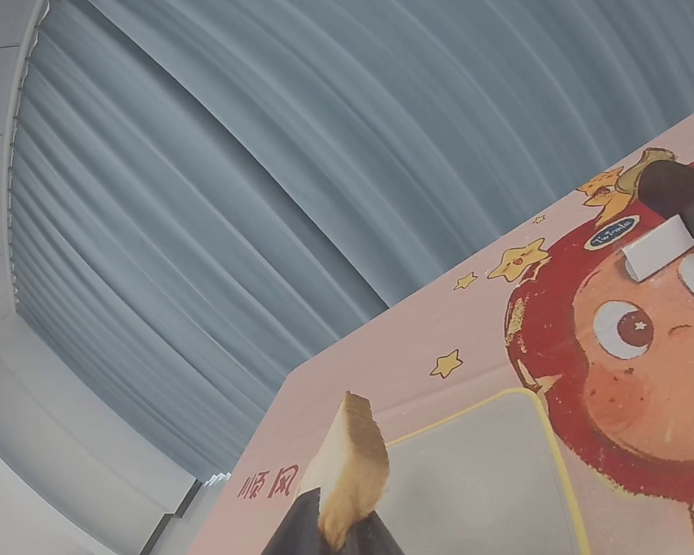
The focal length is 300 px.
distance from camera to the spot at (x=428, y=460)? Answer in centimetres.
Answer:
19.3 centimetres.
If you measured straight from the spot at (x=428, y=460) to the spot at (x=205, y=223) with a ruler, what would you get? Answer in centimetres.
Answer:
118.7 centimetres.
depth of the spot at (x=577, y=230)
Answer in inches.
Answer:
11.7 inches.
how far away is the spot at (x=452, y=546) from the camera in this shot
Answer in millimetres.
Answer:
123 millimetres.
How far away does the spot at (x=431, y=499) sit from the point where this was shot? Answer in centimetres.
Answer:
16.2 centimetres.
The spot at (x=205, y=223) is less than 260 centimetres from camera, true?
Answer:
Yes.
